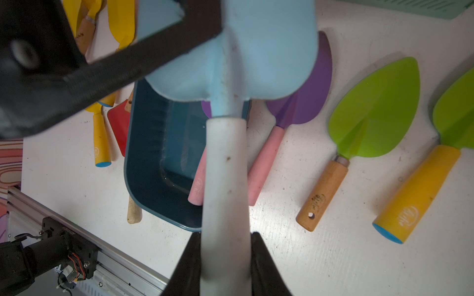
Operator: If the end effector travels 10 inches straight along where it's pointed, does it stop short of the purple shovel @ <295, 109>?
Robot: No
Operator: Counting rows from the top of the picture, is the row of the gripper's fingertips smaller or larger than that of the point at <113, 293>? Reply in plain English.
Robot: The row number is smaller for the gripper's fingertips.
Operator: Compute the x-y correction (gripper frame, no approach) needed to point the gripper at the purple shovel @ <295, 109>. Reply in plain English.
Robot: To line the gripper up with the purple shovel @ <295, 109> in its own frame, it should move 8.6 centimeters to the right and 3.2 centimeters up.
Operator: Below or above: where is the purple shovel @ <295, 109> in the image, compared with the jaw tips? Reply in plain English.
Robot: The purple shovel @ <295, 109> appears above the jaw tips in the image.
